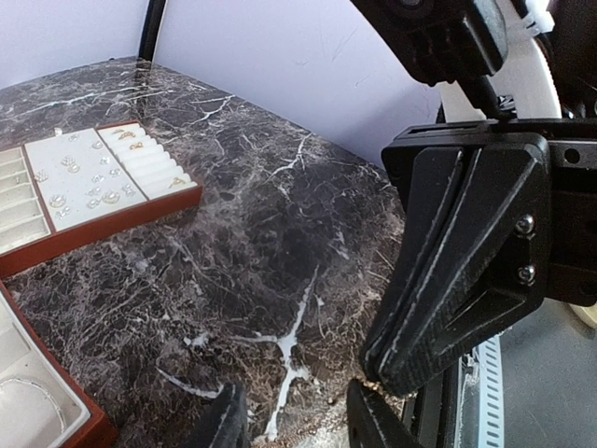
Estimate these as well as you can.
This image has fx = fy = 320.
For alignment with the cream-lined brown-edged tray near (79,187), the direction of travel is left.
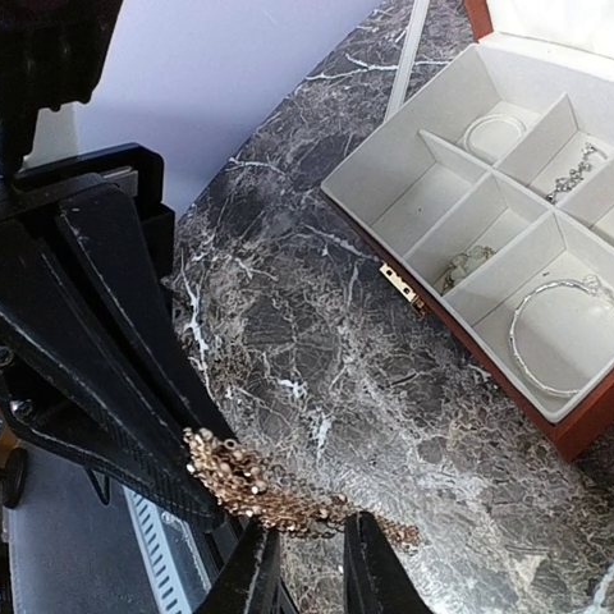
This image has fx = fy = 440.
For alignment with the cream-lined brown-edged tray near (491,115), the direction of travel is right.
